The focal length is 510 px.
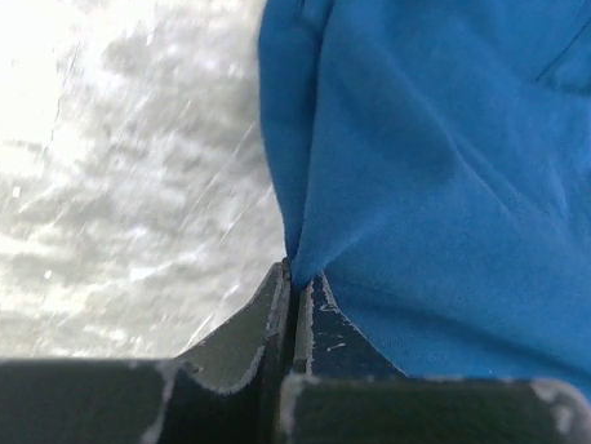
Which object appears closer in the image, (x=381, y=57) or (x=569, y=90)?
(x=381, y=57)

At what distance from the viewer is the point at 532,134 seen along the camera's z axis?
279 millimetres

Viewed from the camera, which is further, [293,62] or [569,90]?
[569,90]

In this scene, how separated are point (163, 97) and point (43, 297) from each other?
4.53 inches

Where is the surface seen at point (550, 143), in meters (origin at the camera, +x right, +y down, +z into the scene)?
(0.151, -0.046, 0.289)

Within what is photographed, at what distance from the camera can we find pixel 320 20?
22.4 cm

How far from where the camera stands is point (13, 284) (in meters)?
0.243

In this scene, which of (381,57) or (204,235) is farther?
(204,235)

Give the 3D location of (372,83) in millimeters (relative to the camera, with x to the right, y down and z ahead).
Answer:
(32, -58, 210)

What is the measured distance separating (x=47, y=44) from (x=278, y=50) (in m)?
0.093

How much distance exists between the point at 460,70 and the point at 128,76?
15.7 cm

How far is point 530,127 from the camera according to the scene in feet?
0.919

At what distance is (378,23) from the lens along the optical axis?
8.86 inches

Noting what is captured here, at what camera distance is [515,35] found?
263 mm

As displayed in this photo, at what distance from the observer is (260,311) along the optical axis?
10.5 centimetres

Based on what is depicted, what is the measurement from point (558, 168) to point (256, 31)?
0.192m

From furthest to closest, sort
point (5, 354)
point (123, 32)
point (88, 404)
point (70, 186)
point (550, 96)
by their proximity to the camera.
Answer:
point (550, 96)
point (5, 354)
point (70, 186)
point (123, 32)
point (88, 404)

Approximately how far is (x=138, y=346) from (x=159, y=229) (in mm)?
74

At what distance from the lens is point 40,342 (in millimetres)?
262

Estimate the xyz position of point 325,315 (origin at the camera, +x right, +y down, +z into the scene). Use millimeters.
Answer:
(6, 19, 102)

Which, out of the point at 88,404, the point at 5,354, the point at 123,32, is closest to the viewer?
the point at 88,404

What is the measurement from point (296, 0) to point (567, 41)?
0.529ft

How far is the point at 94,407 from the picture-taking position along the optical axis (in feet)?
0.109
